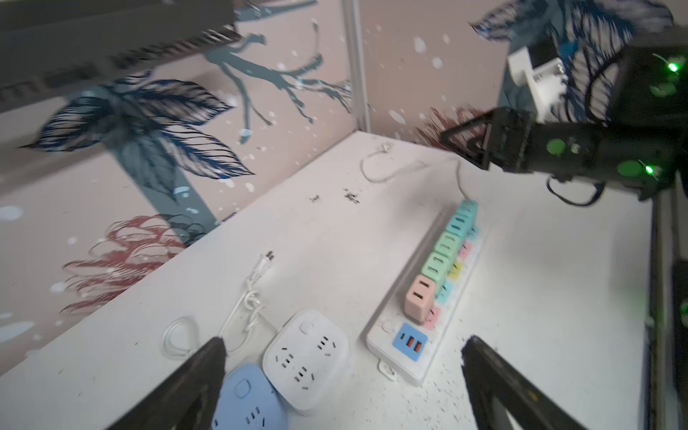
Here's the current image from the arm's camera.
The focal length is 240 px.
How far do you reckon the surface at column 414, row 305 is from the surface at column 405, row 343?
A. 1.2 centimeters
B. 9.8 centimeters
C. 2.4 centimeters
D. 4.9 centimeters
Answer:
D. 4.9 centimeters
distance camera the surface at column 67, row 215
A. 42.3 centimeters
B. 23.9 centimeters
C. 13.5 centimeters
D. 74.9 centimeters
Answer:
A. 42.3 centimeters
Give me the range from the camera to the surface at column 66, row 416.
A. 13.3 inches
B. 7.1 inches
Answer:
A. 13.3 inches
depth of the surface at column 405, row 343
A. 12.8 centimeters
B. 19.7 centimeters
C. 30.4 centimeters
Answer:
C. 30.4 centimeters
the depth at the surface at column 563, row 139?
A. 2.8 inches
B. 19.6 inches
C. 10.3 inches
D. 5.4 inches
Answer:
C. 10.3 inches
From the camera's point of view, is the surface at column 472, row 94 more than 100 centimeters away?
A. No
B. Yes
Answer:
A. No
